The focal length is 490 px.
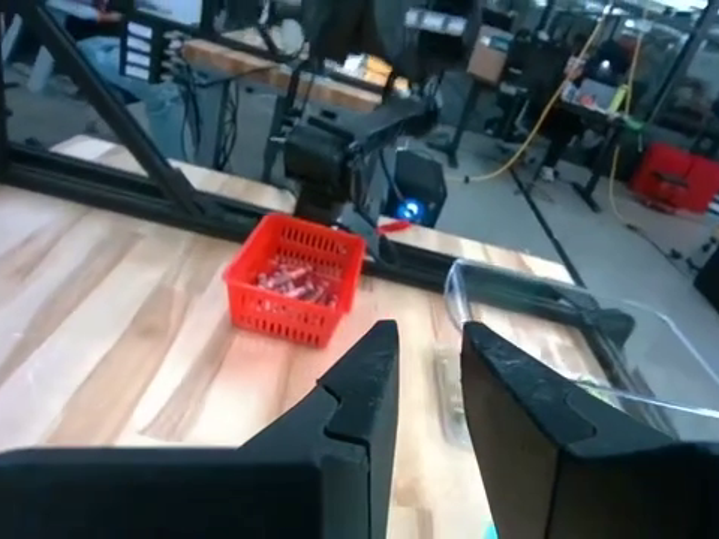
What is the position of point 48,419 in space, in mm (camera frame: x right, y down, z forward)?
(-202, 98, 330)

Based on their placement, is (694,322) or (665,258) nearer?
(694,322)

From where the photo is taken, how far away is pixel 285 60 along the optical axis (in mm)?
1510

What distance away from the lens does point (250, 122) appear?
261.5 cm

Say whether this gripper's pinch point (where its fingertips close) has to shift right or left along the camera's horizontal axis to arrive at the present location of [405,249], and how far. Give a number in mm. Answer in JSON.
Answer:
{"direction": "right", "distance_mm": 43}

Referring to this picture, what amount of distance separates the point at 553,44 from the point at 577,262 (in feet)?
5.631

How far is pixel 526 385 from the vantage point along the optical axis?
0.074 metres

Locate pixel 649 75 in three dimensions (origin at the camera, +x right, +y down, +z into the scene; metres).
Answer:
(2.663, -1.781, 4.258)

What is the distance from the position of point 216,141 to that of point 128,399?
1442 mm

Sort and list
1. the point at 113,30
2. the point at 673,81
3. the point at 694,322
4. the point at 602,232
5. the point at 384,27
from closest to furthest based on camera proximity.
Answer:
the point at 384,27 → the point at 113,30 → the point at 694,322 → the point at 602,232 → the point at 673,81

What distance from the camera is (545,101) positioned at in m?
3.669

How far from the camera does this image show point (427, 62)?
1.243ft

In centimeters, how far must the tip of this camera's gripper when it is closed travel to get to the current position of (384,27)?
29.0

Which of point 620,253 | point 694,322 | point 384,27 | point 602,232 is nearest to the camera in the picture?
point 384,27

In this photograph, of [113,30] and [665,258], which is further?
[665,258]

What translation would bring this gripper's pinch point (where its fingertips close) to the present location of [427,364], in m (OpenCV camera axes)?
(0.050, 0.076, 0.369)

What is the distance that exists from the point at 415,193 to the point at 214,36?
95.6cm

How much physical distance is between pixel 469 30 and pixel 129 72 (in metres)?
1.574

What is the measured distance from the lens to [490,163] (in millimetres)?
4273

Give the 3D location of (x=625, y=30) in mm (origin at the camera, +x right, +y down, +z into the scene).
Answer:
(2343, -2103, 4094)

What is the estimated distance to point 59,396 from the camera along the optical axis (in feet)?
1.138

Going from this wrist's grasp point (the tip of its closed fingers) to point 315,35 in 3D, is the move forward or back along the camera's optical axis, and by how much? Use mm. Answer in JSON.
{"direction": "forward", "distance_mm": 232}

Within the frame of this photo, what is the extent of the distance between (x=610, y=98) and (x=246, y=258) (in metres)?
4.388

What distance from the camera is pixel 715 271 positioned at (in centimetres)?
301.6

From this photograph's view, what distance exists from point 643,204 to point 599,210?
3.106 ft

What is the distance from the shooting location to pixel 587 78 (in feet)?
12.767

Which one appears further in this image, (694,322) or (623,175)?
(623,175)
